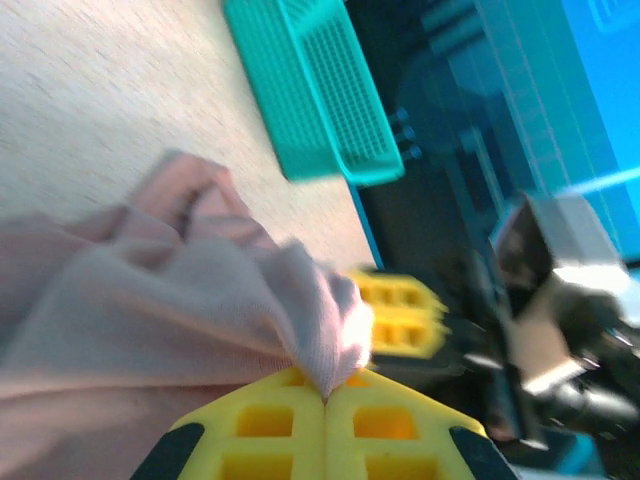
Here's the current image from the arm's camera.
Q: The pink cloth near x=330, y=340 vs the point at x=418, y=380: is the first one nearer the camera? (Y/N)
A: Y
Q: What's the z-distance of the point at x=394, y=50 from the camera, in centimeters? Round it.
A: about 71 centimeters
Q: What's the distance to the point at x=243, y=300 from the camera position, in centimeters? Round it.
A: about 10 centimeters
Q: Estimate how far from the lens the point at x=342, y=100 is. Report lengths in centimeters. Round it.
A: about 71 centimeters
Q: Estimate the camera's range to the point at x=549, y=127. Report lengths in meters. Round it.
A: about 0.61 meters
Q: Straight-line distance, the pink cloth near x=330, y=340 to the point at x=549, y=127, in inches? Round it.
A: about 26 inches
